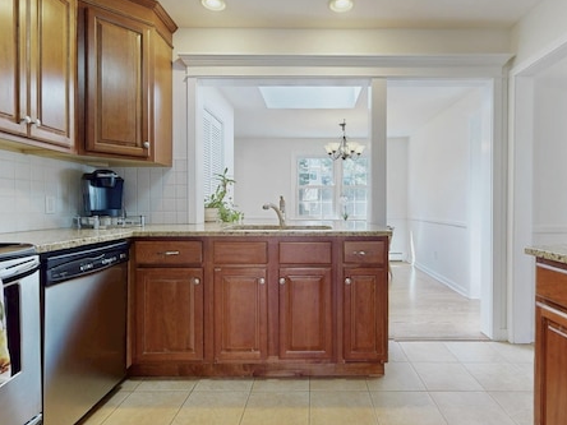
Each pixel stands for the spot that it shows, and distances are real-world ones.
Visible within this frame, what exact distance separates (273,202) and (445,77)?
16.1 feet

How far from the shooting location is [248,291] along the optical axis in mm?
2274

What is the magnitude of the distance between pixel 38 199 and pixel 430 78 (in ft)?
9.06

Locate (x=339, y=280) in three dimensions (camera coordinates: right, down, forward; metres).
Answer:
(0.33, 0.40, 2.23)

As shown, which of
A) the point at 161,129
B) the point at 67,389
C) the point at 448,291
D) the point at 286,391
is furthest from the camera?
the point at 448,291

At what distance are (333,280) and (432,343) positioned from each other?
3.81 feet

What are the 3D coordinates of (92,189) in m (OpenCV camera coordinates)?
(-1.23, -0.15, 2.53)

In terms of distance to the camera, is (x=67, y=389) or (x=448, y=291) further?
(x=448, y=291)

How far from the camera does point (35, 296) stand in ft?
4.97

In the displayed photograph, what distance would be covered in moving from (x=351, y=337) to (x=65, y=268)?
1.54 m

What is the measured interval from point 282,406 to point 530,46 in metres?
2.78

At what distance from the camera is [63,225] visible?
2.56 meters

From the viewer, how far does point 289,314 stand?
2.26 metres

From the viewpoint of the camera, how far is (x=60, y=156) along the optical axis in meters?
2.39

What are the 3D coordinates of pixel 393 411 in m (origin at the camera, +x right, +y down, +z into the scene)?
(0.57, 1.02, 1.90)

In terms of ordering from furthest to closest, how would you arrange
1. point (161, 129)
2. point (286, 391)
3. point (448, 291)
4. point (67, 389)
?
point (448, 291) → point (161, 129) → point (286, 391) → point (67, 389)

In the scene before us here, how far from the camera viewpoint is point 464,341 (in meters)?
2.82

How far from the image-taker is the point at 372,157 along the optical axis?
2.81m

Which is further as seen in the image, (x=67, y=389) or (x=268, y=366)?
(x=268, y=366)

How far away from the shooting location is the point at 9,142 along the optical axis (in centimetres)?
186

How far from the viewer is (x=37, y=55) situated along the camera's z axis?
75.9 inches

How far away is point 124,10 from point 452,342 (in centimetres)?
320

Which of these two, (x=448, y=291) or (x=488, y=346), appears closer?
(x=488, y=346)
